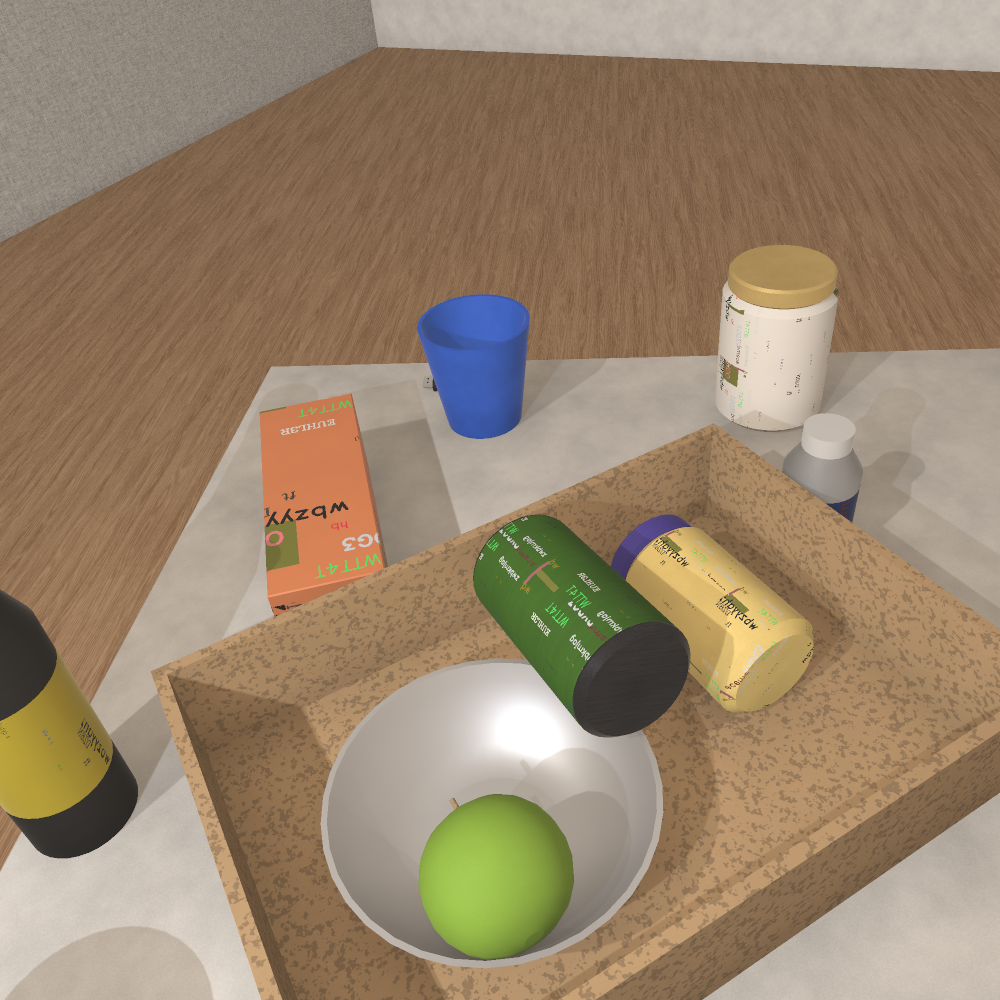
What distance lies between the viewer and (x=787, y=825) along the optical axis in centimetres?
46.4

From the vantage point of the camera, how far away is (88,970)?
44.3cm

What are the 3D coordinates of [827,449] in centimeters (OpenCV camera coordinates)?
(19.7, -3.0, 54.7)

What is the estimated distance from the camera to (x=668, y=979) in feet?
1.215

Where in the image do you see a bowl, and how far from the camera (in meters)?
(469,758), 0.503 meters

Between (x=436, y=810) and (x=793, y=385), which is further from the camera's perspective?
(x=793, y=385)

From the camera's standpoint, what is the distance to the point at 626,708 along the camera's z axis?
1.430 feet

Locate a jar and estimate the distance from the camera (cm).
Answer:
(718, 613), 49.4 cm

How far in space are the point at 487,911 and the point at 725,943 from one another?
0.102 meters

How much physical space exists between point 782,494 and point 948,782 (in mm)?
199

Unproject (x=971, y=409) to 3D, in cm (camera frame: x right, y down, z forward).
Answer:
(37.2, -7.1, 71.8)

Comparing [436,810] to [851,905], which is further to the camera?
[436,810]

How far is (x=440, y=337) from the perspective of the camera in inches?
29.40

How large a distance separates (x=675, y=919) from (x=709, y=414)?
0.421m

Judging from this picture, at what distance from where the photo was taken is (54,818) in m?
0.467

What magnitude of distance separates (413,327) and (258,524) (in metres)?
1.569

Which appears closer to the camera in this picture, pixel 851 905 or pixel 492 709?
pixel 851 905

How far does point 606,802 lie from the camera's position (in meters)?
0.467

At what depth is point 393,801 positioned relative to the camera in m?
0.479
